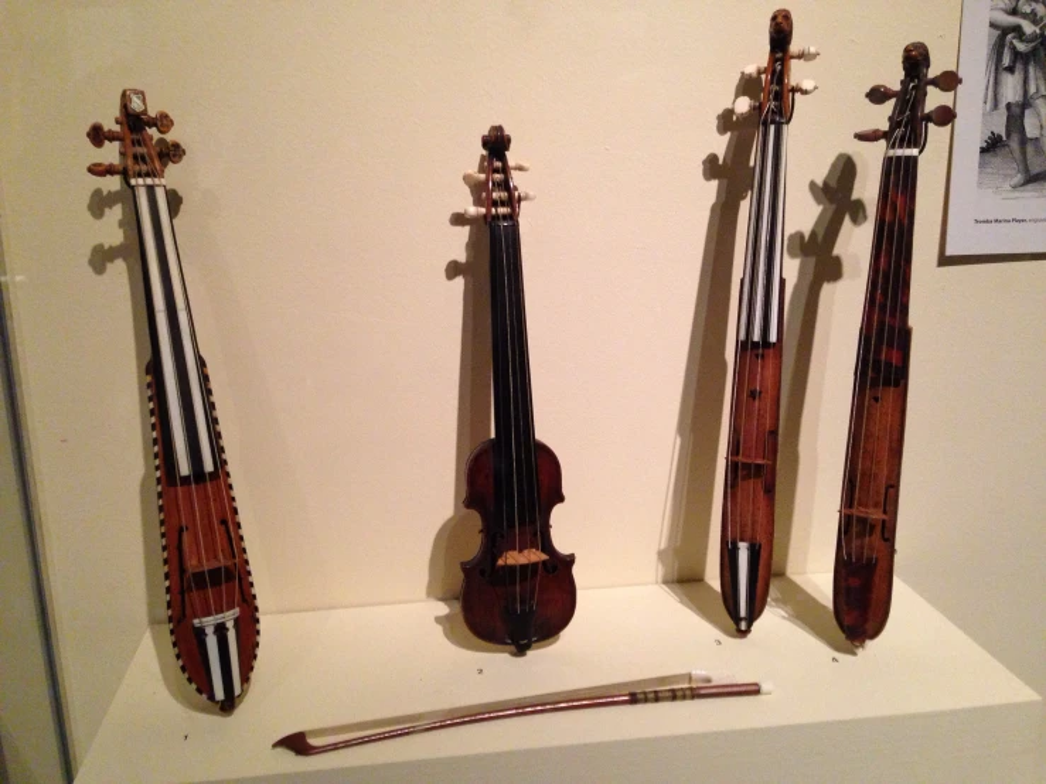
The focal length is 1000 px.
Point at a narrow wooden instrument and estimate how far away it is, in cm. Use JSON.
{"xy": [757, 344], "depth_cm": 67.1}
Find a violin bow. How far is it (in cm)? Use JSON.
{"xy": [531, 709], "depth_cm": 64.0}
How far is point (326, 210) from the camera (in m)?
0.68
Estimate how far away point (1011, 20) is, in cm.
71.3
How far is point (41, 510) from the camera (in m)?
0.71
